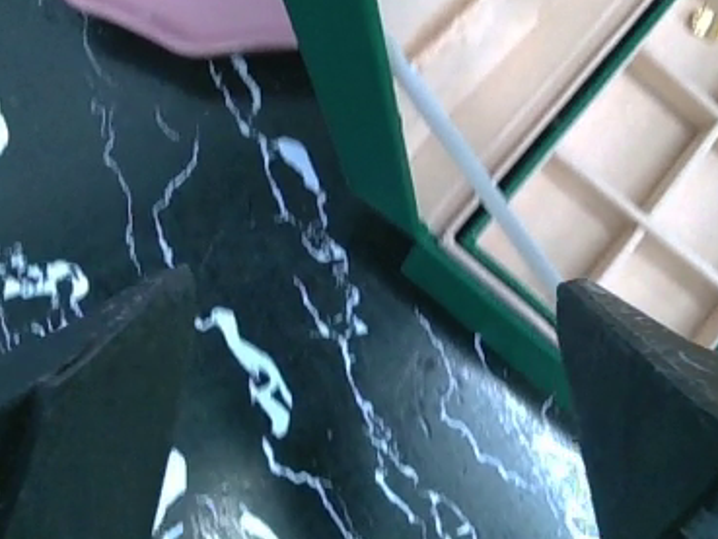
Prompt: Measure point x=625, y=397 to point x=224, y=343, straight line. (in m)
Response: 0.21

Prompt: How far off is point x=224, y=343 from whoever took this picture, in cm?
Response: 30

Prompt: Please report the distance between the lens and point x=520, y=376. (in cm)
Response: 30

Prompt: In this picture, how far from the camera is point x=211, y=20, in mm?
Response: 306

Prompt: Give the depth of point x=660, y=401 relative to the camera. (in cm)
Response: 9

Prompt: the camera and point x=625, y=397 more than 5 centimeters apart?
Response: Yes

